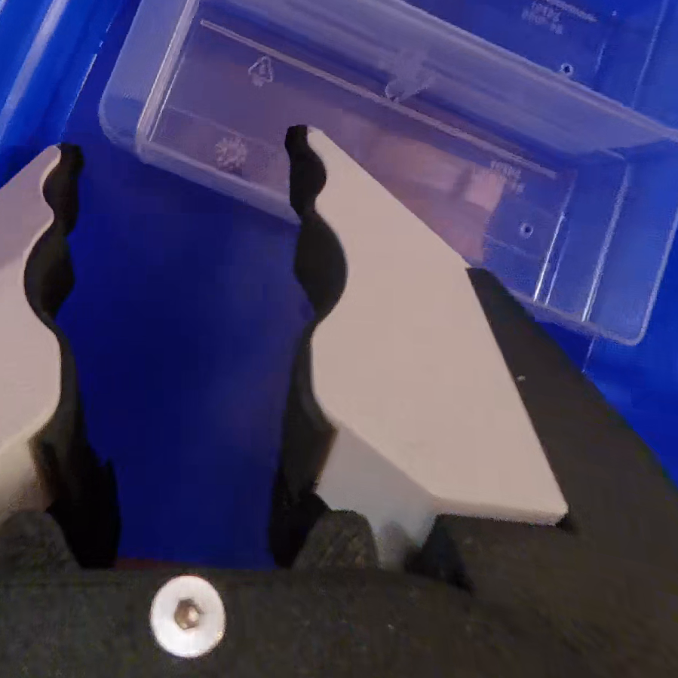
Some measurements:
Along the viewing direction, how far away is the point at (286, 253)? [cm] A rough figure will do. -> 19 centimetres.
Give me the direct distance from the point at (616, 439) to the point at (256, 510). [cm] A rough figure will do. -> 13 centimetres.
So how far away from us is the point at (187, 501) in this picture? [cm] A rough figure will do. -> 19 centimetres.
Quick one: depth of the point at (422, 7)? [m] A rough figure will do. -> 0.19 metres.
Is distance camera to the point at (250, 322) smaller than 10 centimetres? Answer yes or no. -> No.
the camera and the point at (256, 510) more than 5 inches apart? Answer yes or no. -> Yes.
